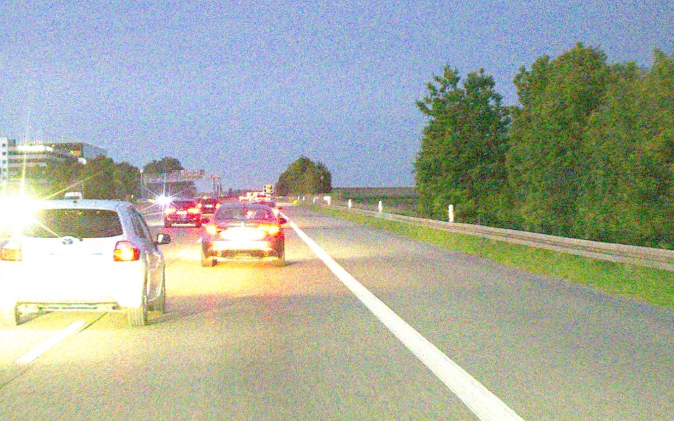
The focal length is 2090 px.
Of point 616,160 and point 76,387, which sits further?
point 616,160

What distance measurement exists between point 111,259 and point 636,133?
28.5 metres

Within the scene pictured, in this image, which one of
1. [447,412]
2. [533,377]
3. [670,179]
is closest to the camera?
[447,412]

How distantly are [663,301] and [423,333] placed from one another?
7.94 meters

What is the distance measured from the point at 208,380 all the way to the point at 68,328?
6.92 metres

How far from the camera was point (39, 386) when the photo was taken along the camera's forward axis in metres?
16.9

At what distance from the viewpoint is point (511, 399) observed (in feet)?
52.4

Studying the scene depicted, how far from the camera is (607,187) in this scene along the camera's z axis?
173 feet

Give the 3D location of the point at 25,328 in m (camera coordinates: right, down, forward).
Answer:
(-3.64, 1.38, 24.38)

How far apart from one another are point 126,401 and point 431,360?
474 cm

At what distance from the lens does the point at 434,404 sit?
15753mm

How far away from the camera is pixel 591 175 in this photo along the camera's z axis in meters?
57.7

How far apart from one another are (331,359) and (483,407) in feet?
15.5

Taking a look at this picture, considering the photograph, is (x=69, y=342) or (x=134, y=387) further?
(x=69, y=342)

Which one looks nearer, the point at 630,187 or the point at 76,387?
the point at 76,387

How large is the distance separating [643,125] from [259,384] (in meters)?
32.2

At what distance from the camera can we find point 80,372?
18345 mm

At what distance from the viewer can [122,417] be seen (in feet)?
48.2

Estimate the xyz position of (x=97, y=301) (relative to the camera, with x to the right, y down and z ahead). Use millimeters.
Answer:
(-2615, 993, 22765)

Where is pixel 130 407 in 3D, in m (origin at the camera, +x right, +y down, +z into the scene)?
(-1.51, 1.44, 15.26)

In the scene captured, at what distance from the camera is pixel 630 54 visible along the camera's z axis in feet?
208

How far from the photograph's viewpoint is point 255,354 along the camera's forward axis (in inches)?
806

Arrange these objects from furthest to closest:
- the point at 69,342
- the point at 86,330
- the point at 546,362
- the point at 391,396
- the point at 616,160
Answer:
1. the point at 616,160
2. the point at 86,330
3. the point at 69,342
4. the point at 546,362
5. the point at 391,396
